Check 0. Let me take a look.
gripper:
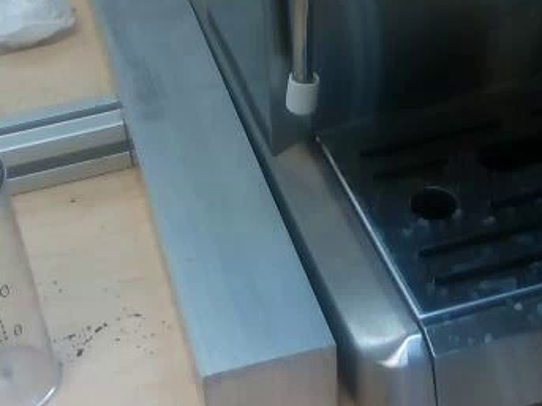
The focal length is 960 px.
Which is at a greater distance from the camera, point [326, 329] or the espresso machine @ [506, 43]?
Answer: espresso machine @ [506, 43]
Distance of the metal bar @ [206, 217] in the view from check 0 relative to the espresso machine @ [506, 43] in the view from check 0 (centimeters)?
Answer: 15.2
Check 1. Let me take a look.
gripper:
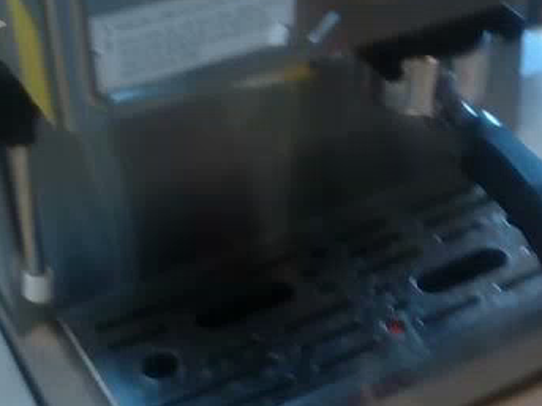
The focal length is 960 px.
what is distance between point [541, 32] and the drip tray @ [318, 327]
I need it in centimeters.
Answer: 48.1
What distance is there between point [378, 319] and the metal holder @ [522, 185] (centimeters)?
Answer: 10.7
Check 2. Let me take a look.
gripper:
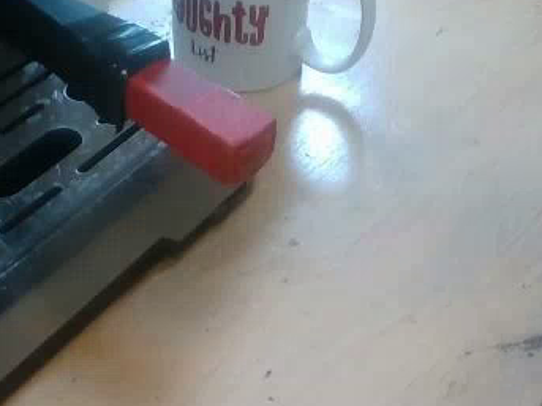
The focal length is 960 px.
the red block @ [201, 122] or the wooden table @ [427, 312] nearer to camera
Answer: red block
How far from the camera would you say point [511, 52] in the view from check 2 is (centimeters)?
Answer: 62.0
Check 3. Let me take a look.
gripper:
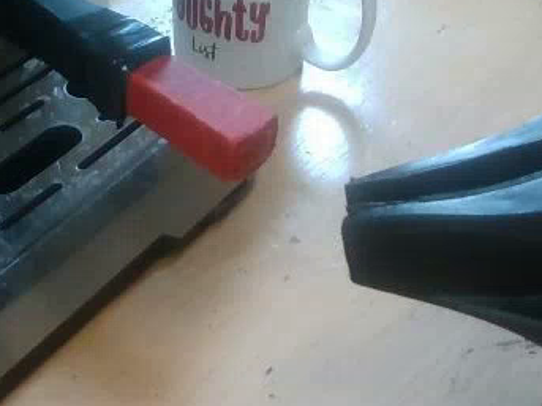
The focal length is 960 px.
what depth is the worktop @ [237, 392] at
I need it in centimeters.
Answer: 39.7
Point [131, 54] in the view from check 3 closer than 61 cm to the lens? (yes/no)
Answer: Yes.
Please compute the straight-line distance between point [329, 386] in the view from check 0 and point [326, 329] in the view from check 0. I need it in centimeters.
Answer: 2.5
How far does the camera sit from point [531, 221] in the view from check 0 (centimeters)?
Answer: 37.8
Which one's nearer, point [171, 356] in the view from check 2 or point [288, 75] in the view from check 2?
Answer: point [171, 356] in the view from check 2
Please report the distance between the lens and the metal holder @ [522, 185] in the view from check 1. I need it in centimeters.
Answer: 40.6
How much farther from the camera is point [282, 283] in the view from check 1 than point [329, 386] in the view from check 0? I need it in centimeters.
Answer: 13.6
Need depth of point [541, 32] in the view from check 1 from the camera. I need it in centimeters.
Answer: 84.9
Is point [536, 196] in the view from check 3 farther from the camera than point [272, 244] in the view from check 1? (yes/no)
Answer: No.
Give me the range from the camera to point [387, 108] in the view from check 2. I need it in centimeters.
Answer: 56.6
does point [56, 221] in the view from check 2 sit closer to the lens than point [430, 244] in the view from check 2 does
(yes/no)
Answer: Yes.
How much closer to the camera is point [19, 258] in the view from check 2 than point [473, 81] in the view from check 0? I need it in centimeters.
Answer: 5.9
